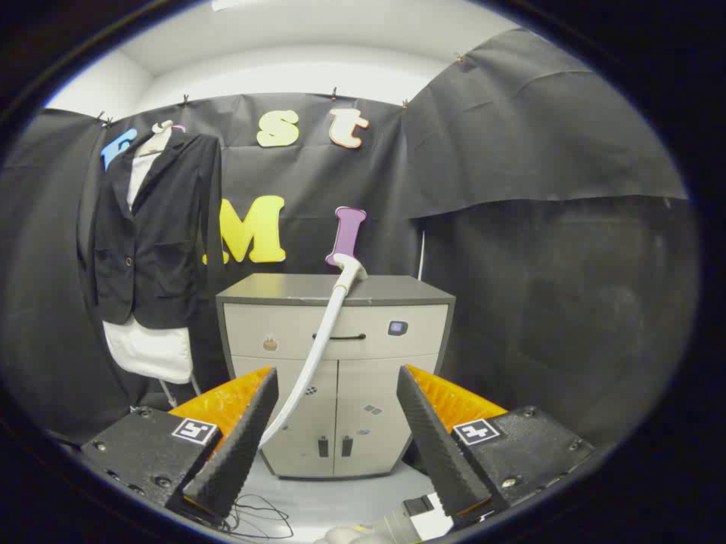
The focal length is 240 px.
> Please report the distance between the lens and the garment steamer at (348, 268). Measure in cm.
59.0 centimetres
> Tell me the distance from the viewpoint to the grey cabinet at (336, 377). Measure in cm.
51.4 centimetres
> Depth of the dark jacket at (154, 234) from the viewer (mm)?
436 millimetres
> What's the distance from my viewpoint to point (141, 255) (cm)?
40.8 centimetres
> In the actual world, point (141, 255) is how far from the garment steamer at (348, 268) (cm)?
54.0 centimetres
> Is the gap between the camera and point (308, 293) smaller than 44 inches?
yes
